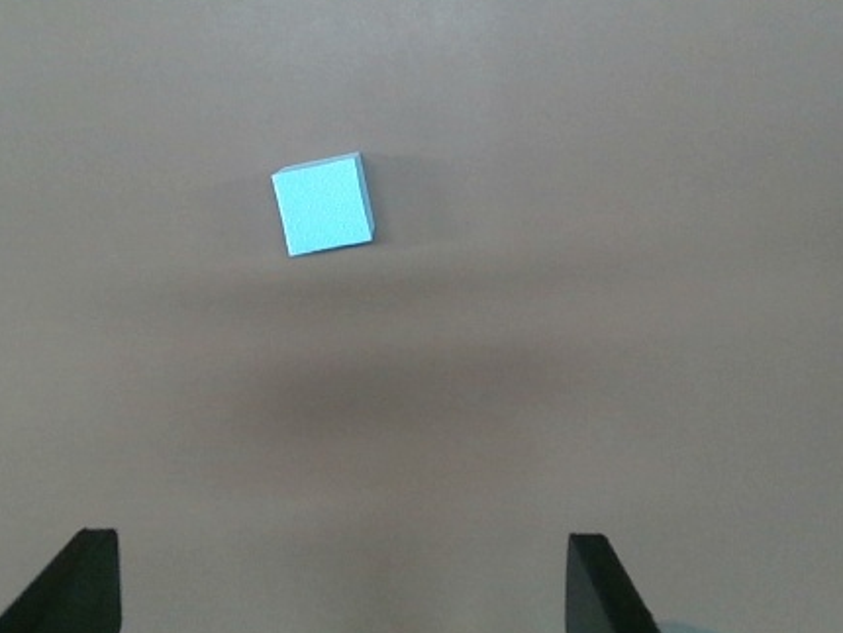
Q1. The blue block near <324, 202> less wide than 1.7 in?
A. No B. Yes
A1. A.

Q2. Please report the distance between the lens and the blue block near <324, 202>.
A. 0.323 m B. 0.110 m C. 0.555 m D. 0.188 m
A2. C.

